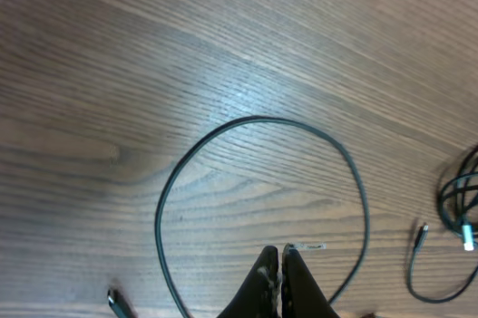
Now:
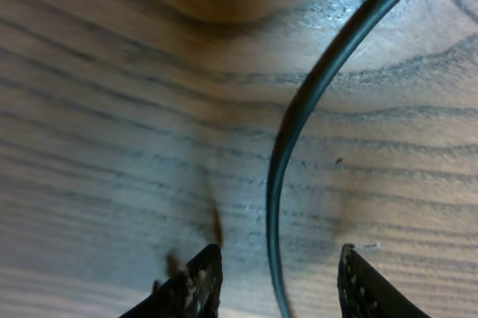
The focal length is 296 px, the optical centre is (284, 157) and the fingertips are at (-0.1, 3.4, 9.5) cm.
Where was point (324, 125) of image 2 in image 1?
[171, 206]
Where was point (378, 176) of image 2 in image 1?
[199, 221]
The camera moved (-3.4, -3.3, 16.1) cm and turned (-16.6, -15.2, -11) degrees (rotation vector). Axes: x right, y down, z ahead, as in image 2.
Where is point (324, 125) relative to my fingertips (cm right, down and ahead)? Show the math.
In image 1: (171, 206)
Lens distortion: small
With the camera's turn undone = (171, 206) rotated by (16.6, 15.2, 11) degrees = (256, 105)
Parallax in x = 256 - 324 = -68 px
Pixels from centre = 256 - 284 = -28 px
Depth = (focal length * move right - pixels from centre * move ahead) / parallax = (296 * (-3.4) - (-28) * 16.1) / (-68) = (-1006.4 - (-450.8)) / (-68) = -555.6 / (-68) = 8.2 cm
Right of the camera = (x - centre x) * depth / focal length = (324 - 284) * 8.2 / 296 = 1.1 cm
Down from the camera = (y - centre y) * depth / focal length = (125 - 157) * 8.2 / 296 = -0.9 cm
From the fingertips = (right, down, depth) - fingertips = (1.1, -0.9, 8.2) - (-0.1, 3.4, 9.5) = (1.2, -4.3, -1.3) cm
Between the fingers? no
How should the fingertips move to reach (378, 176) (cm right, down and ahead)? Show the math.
In image 1: (199, 221)
Lens distortion: small
With the camera's turn undone = (199, 221) rotated by (16.6, 15.2, 11) degrees = (278, 124)
Parallax in x = 278 - 378 = -100 px
Pixels from centre = 278 - 284 = -6 px
Depth = (focal length * move right - pixels from centre * move ahead) / parallax = (296 * (-3.4) - (-6) * 16.1) / (-100) = (-1006.4 - (-96.6)) / (-100) = -909.8 / (-100) = 9.1 cm
Right of the camera = (x - centre x) * depth / focal length = (378 - 284) * 9.1 / 296 = 2.9 cm
Down from the camera = (y - centre y) * depth / focal length = (176 - 157) * 9.1 / 296 = 0.6 cm
From the fingertips = (right, down, depth) - fingertips = (2.9, 0.6, 9.1) - (-0.1, 3.4, 9.5) = (3.0, -2.8, -0.4) cm
Between the fingers? no
